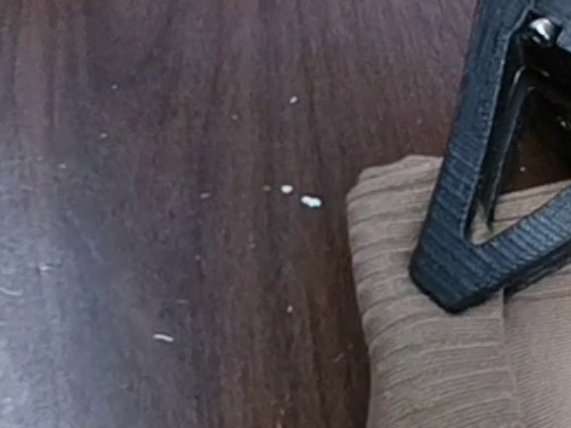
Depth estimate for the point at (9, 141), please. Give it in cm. 14.6 cm or so.
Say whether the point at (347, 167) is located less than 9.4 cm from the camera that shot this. no
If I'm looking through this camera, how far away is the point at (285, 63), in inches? Its depth is about 6.7 in.
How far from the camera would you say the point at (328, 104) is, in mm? Maybe 167 mm.
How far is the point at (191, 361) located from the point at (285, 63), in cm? I get 9.1 cm.
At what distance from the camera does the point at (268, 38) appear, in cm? Somewhere near 17.4 cm.
